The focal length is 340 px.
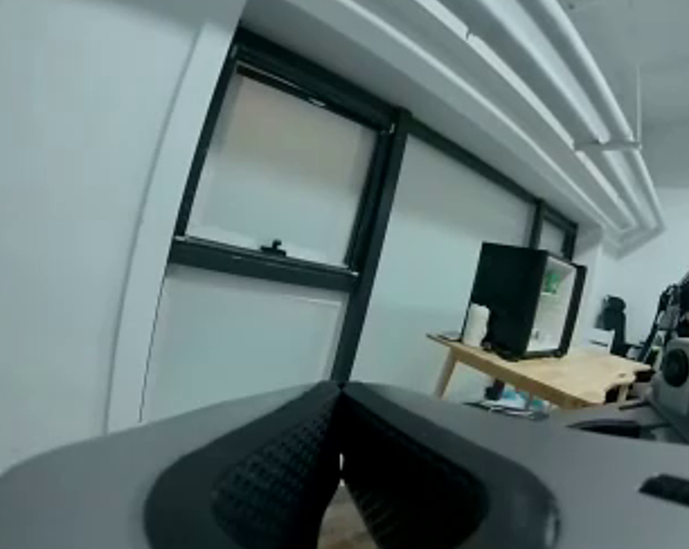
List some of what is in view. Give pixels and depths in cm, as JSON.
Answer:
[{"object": "mini fridge", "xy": [528, 298], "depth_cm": 139.3}]

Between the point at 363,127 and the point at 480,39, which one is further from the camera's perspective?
the point at 363,127

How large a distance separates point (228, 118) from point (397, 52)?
0.726 metres

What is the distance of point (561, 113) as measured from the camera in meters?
1.513

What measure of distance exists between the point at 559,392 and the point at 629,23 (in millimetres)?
2829

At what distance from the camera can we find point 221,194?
1.240m

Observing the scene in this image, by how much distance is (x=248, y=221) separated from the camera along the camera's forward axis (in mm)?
1327

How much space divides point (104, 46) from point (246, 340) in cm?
117.9

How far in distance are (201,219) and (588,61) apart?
171.0 centimetres

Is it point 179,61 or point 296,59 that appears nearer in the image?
point 179,61

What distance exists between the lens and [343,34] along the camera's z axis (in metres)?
1.029

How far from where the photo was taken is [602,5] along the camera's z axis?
1694 mm

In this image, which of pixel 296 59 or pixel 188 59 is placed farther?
pixel 296 59

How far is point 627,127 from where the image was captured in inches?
58.16

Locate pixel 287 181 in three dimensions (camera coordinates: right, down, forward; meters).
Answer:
(-0.242, -0.390, 1.376)

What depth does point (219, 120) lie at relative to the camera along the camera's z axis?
3.810 ft

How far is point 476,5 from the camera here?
0.936 metres

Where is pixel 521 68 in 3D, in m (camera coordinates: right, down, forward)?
(0.796, -0.881, 1.233)
